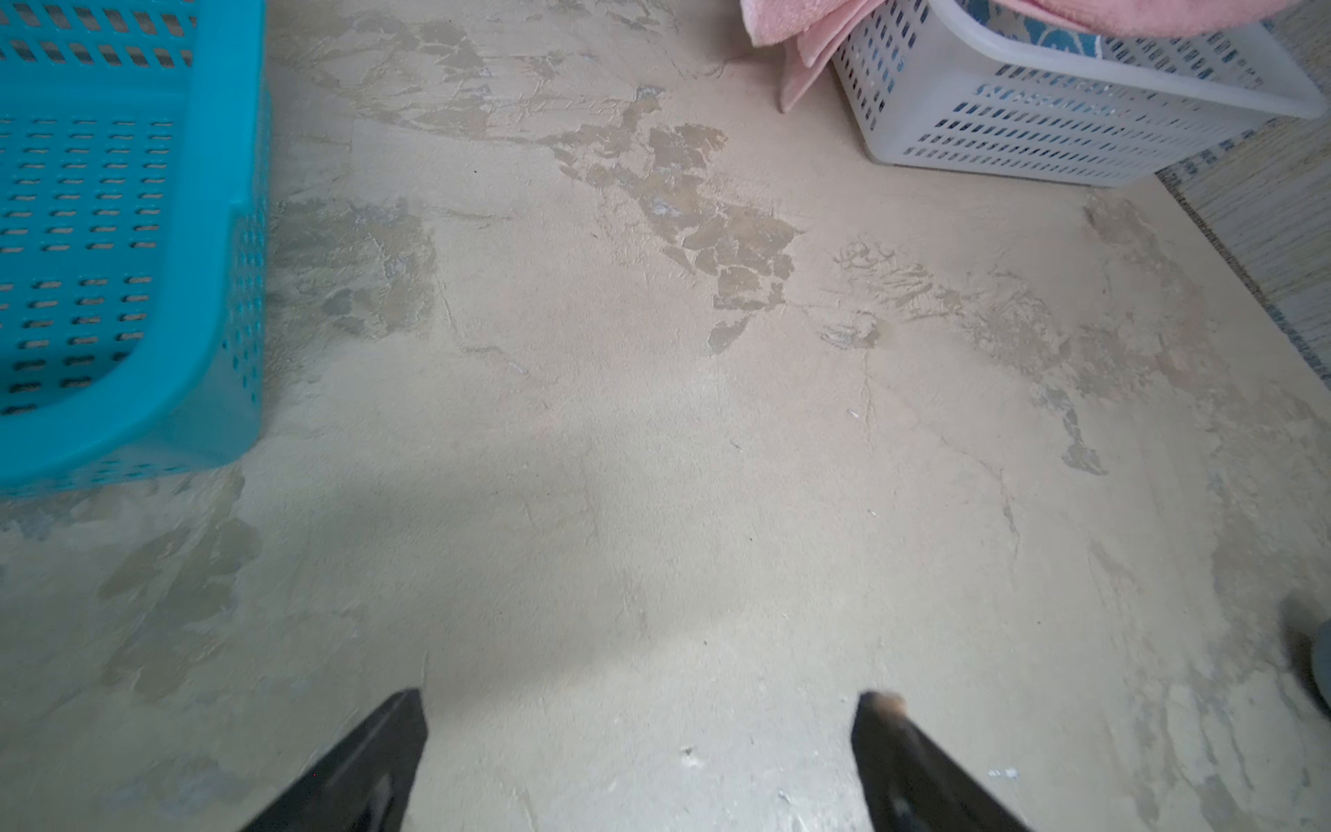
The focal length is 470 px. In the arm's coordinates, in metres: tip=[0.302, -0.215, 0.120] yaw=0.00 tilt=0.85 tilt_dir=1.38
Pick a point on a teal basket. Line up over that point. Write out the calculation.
Teal basket: at (136, 108)
Going straight down, the gripper lands at: (579, 631)
Offset right in the picture ~ -0.234 m
Offset up in the picture ~ 0.231 m
Picture right, in the arm's axes = (cos(yaw), sin(yaw)) = (cos(0.00), sin(0.00)) = (1.000, 0.000)
Picture up, in the arm's axes = (-sin(yaw), cos(yaw)) = (0.000, 1.000)
Move = offset right * picture right + offset up * picture up = -0.234 * (1.000, 0.000) + 0.231 * (0.000, 1.000) = (-0.234, 0.231) m
Target = tip + move = (0.302, -0.215) + (-0.234, 0.231) = (0.068, 0.016) m
Length of the move = sqrt((-0.234)**2 + 0.231**2) = 0.329 m
Lined up before the move (within 0.02 m)? 0.329 >= 0.02, so no
